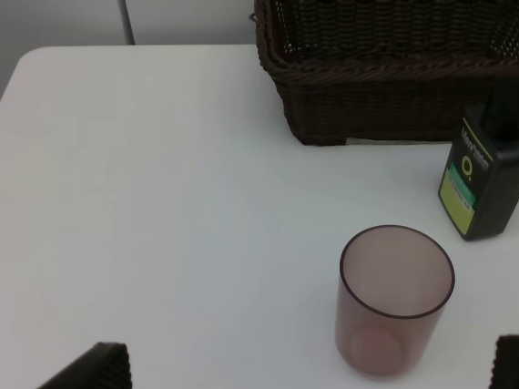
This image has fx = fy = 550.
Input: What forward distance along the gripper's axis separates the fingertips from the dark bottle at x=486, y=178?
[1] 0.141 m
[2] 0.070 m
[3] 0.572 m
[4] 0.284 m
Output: 4
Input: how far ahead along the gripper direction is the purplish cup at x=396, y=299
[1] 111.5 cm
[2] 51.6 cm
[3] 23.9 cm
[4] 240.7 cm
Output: 3
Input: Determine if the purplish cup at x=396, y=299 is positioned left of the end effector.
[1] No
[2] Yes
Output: 1
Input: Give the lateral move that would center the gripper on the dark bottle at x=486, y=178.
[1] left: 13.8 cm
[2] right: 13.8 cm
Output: 2
